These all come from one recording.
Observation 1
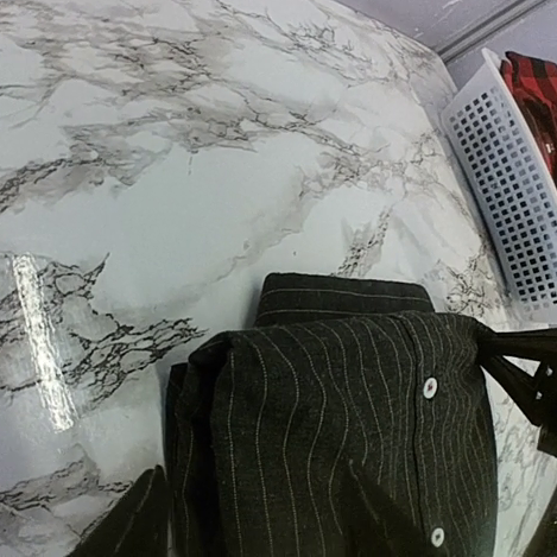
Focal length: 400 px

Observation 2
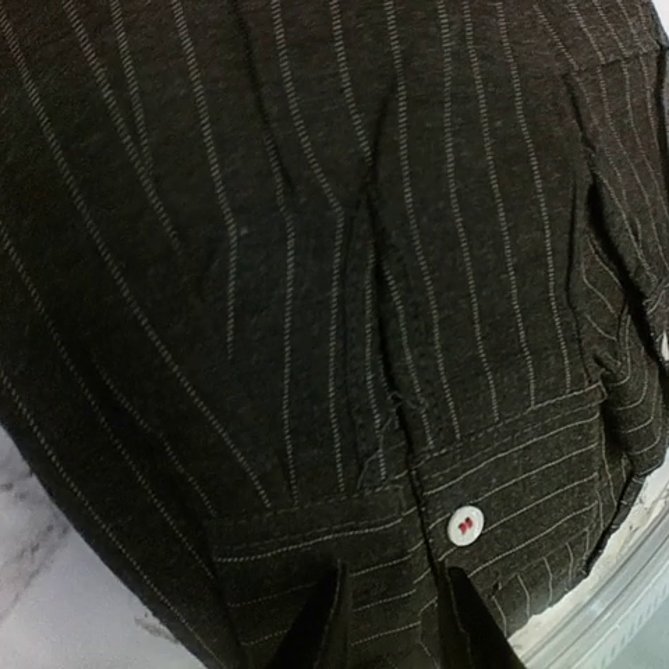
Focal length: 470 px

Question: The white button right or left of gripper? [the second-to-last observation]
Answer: Right

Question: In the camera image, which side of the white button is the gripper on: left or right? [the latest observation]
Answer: Left

